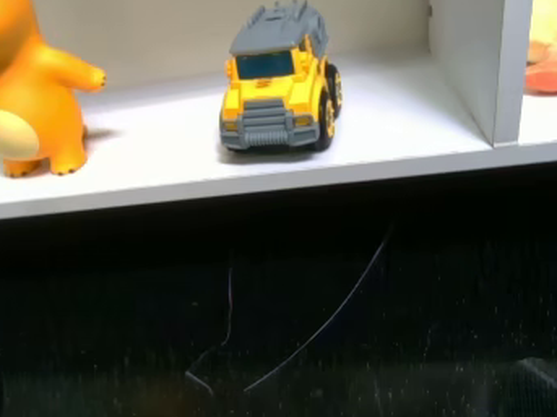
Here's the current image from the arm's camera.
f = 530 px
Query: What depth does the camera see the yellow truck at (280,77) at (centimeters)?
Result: Depth: 29.1 centimeters.
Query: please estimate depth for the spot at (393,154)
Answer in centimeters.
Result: Looks like 29.7 centimeters.
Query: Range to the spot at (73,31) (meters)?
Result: About 0.454 meters.
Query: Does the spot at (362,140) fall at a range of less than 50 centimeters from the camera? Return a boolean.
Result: true
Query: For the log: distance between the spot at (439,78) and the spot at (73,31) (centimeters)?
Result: Approximately 30.9 centimeters.
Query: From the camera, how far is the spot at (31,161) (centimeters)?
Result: Maybe 34.0 centimeters.
